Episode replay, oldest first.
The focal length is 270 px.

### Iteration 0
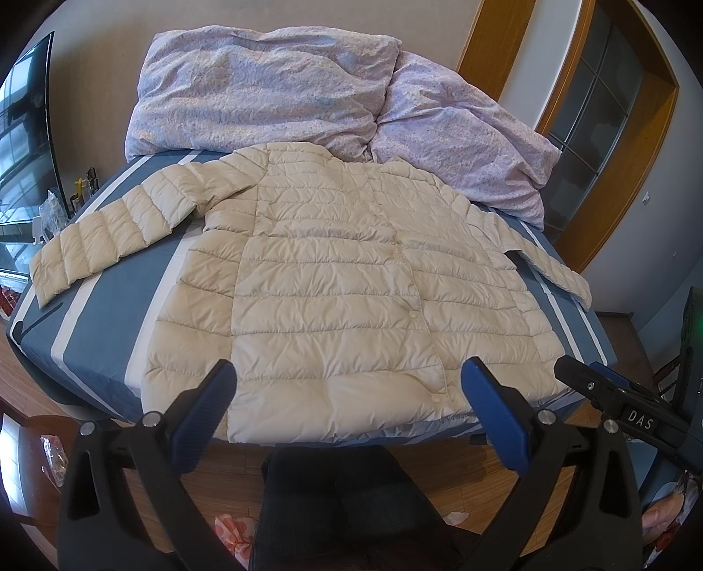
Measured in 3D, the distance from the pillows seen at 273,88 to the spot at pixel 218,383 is 61.7 centimeters.
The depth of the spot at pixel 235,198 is 36.7 centimeters.

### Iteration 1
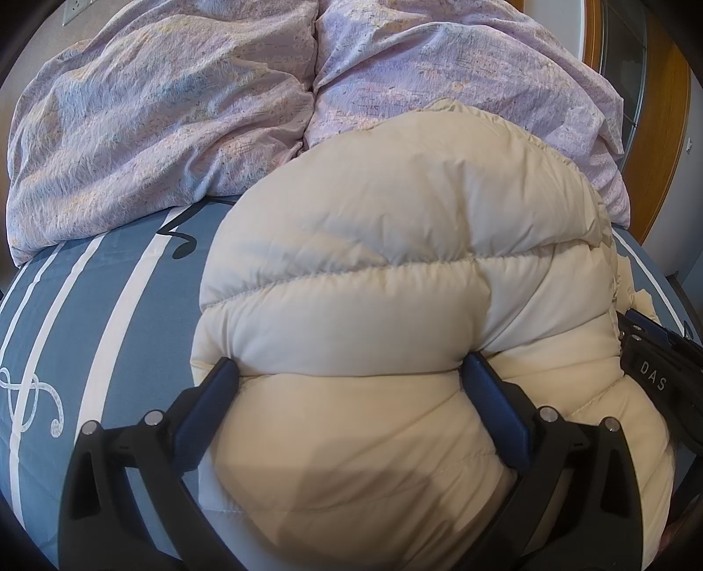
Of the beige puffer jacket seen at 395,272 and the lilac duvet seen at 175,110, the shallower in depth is the beige puffer jacket.
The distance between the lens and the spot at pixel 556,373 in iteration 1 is 8.6 centimeters.
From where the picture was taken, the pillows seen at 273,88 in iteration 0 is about 46.3 centimeters away.
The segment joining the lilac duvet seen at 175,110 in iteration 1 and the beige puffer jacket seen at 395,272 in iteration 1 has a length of 30.3 centimeters.
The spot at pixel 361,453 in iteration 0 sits 46.1 centimeters from the camera.
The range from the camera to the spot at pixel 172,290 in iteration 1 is 17.9 centimeters.
